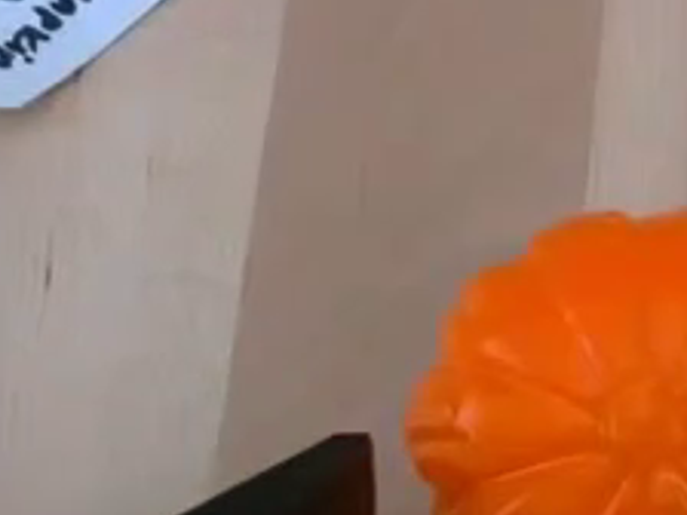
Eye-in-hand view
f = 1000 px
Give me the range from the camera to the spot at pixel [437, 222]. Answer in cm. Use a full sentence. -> Looking through the camera, the spot at pixel [437, 222] is about 13.5 cm away.
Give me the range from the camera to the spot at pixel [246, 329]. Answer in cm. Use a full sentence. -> Looking through the camera, the spot at pixel [246, 329] is about 13.9 cm away.
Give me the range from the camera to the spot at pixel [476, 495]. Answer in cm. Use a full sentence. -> Looking through the camera, the spot at pixel [476, 495] is about 9.4 cm away.
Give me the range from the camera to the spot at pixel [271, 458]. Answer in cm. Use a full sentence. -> Looking through the camera, the spot at pixel [271, 458] is about 13.3 cm away.
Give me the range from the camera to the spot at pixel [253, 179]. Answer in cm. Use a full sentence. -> Looking through the camera, the spot at pixel [253, 179] is about 14.6 cm away.
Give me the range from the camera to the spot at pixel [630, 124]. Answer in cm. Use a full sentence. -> Looking through the camera, the spot at pixel [630, 124] is about 13.1 cm away.
